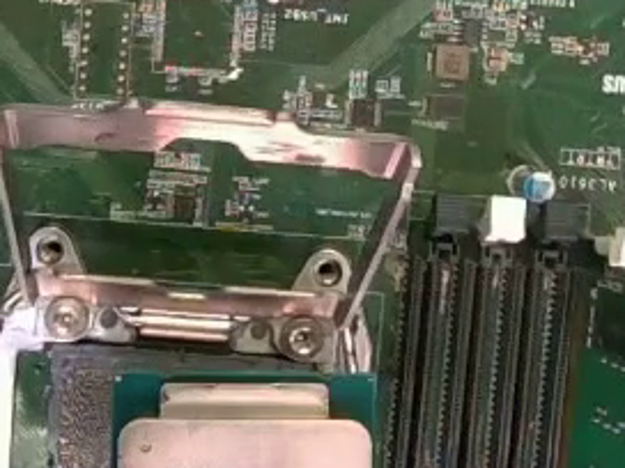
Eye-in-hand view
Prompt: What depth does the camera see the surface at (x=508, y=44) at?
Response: around 19 centimetres

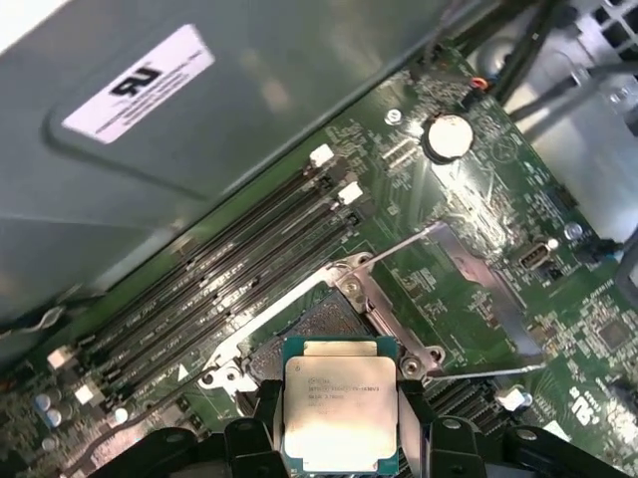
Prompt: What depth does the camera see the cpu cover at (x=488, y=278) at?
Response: around 19 centimetres

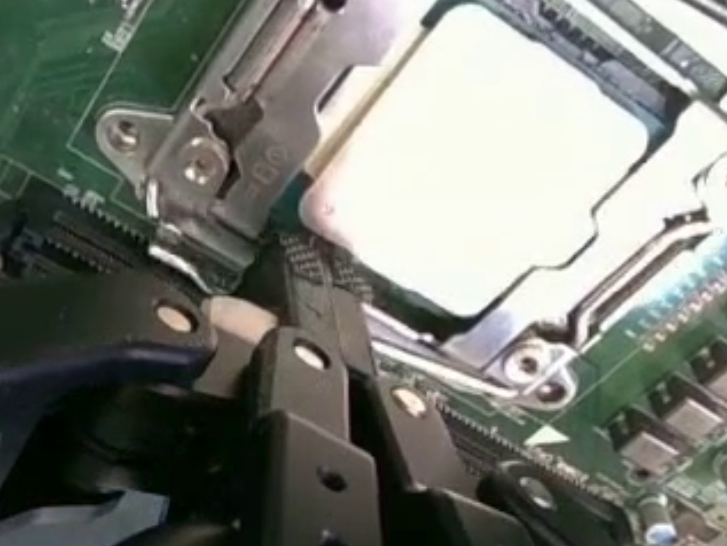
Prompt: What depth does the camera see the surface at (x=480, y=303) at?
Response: around 16 centimetres

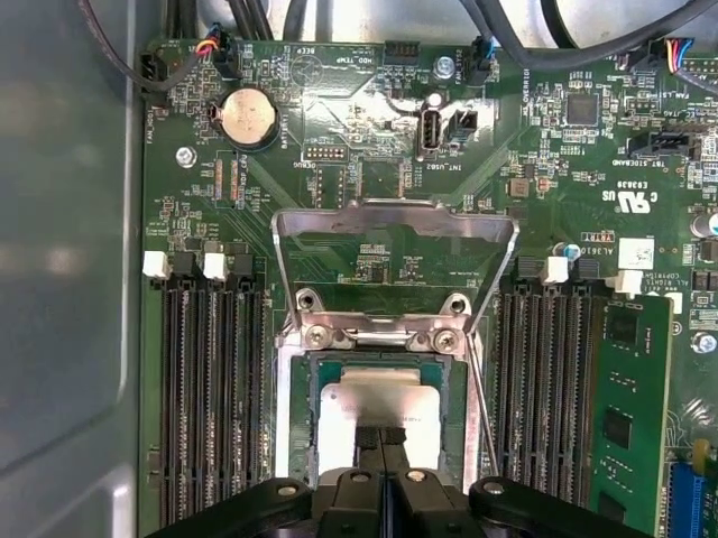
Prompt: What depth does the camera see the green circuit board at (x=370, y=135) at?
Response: around 16 centimetres

